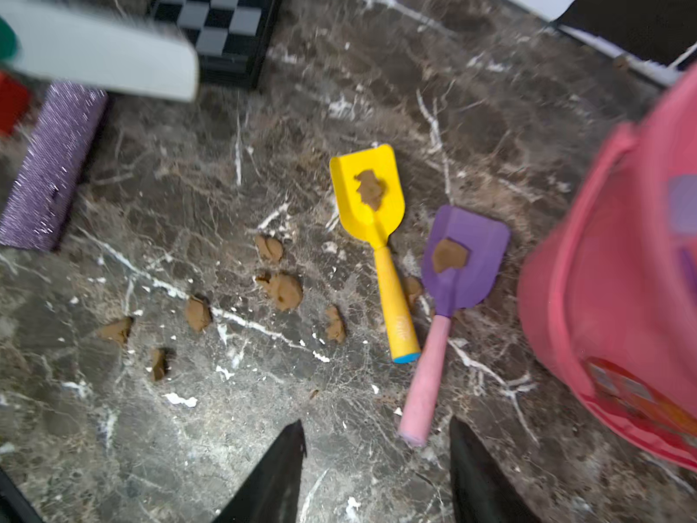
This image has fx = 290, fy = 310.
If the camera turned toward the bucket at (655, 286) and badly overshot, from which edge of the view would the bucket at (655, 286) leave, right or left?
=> left
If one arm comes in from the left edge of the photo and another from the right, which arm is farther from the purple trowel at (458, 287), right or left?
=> left
